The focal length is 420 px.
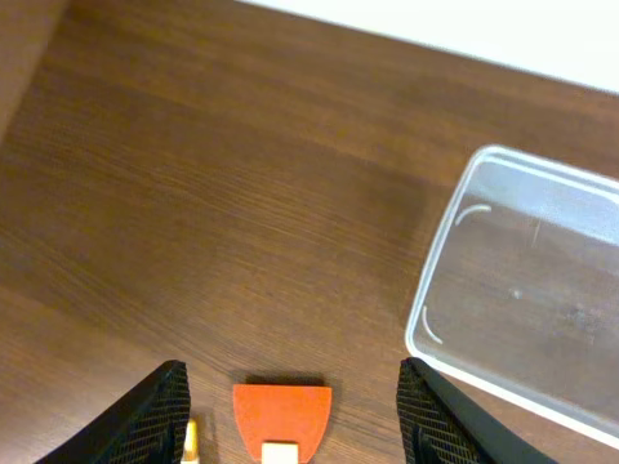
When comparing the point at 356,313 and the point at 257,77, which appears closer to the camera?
the point at 356,313

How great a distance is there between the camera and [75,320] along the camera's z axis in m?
0.465

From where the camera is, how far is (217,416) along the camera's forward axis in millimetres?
428

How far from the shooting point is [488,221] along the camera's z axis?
0.434 metres

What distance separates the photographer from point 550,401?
1.302 ft

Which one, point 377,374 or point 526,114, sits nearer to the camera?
point 377,374

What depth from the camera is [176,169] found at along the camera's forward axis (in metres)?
0.486

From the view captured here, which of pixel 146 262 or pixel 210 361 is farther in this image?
pixel 146 262

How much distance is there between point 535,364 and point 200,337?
1.103ft

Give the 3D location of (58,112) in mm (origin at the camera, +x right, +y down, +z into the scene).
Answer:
(-319, -152, 520)

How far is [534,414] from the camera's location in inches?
15.59

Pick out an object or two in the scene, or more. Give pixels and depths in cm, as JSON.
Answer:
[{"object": "orange scraper", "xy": [283, 410], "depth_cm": 40.8}]

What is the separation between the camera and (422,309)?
425 mm

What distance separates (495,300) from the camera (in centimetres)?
41.9

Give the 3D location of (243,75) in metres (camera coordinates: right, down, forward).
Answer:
(-0.080, -0.188, 0.499)

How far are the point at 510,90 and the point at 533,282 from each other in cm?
20.7

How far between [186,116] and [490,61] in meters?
0.353

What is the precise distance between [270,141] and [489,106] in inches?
9.56
